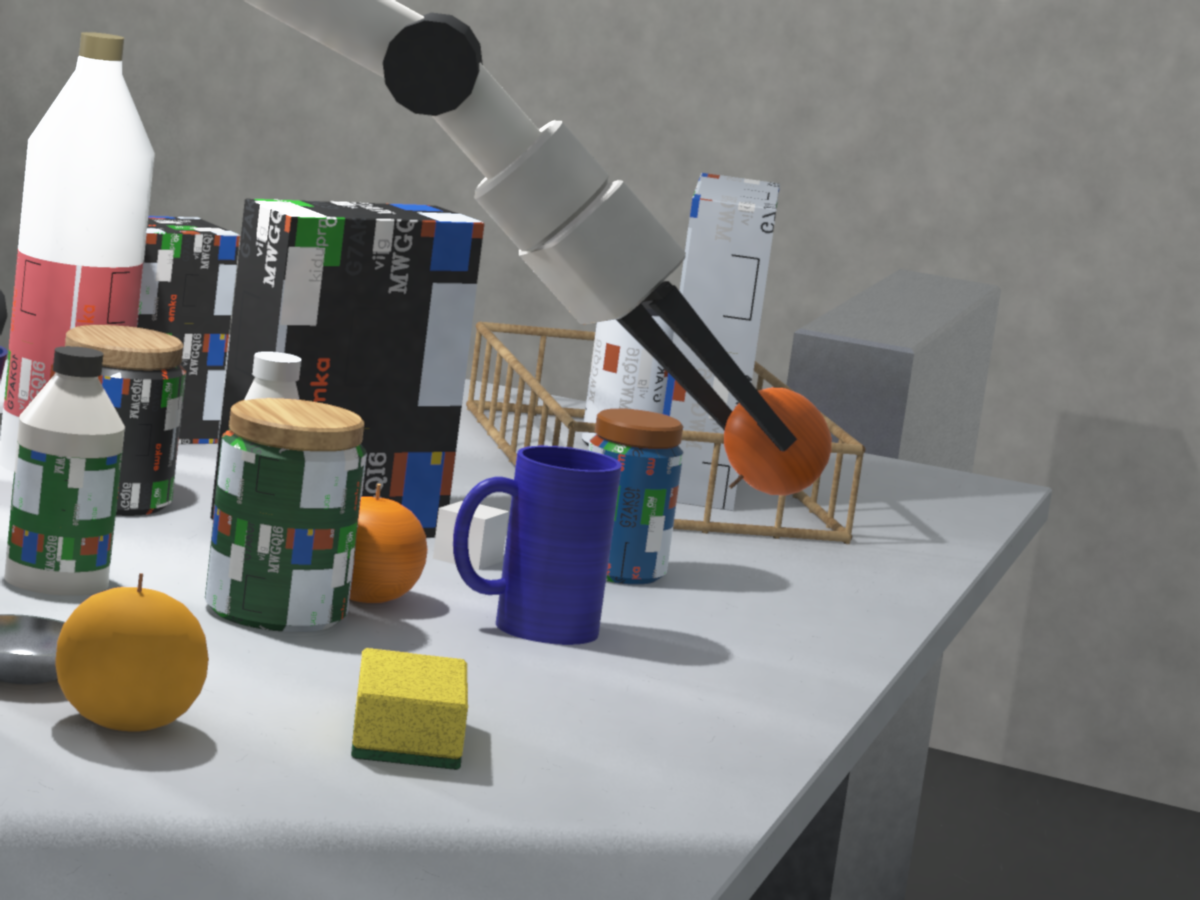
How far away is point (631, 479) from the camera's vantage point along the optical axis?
7.161ft

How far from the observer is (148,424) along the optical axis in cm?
219.3

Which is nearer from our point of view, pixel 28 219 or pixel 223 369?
pixel 28 219

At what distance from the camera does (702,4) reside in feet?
14.034

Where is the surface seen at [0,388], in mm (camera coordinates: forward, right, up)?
(2552, -473, 49)

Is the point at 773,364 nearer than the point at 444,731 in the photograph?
No

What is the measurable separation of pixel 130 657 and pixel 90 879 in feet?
0.683

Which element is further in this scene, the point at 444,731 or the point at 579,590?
the point at 579,590

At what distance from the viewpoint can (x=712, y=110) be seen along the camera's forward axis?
14.088 ft

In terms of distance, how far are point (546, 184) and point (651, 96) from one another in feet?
8.290

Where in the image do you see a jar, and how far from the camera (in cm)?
(641, 490), 218.5 cm

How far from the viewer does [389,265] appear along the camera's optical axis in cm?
218.4

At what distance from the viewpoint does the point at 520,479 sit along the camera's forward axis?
2.027 metres

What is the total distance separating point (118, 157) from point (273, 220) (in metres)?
0.154

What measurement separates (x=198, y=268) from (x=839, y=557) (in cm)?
52.3

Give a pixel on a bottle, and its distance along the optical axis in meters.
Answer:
[66, 482], 1.978 meters

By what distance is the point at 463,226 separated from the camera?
221.0cm

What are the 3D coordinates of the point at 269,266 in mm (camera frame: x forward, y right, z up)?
(2156, -221, 122)

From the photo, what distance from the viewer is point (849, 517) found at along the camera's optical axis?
7.887 ft
